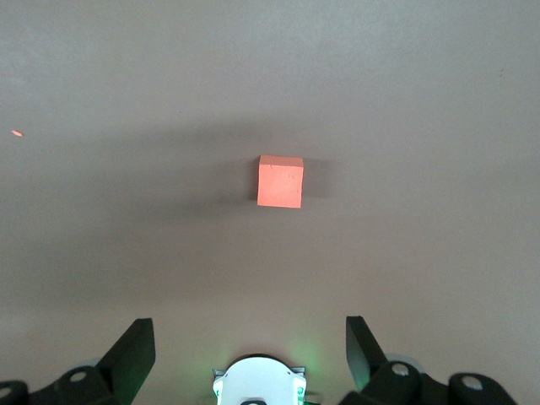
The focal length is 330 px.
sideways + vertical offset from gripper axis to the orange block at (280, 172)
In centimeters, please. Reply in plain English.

Translate 2.5 cm to the right and 6.9 cm up.

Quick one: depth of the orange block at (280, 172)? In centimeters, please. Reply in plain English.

The camera is 44.6 cm from the orange block at (280, 172).

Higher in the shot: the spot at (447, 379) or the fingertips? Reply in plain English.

In the shot, the fingertips appear higher than the spot at (447, 379).

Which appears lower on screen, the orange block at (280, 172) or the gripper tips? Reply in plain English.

The gripper tips are lower in the photo.

